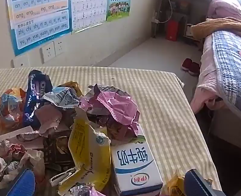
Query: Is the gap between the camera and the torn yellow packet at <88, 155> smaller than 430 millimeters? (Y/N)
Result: Y
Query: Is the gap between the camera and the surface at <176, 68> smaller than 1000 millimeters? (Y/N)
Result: N
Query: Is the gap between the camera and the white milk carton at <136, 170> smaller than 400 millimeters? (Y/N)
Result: Y
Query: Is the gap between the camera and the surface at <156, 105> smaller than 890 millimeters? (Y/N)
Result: Y
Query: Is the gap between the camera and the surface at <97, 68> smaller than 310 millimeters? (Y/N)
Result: N
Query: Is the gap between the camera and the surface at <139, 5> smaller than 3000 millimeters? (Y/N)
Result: Y
